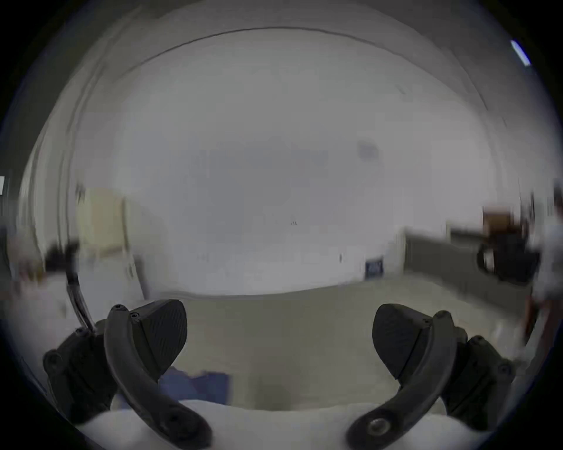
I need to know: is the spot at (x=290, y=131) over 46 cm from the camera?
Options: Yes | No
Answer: Yes
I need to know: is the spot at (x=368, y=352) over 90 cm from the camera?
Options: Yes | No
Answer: No
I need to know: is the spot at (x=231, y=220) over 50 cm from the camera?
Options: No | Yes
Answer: Yes
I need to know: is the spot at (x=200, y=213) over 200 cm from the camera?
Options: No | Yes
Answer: No
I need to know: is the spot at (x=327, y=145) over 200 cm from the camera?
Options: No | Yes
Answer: No
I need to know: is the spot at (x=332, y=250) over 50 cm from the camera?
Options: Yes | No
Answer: Yes
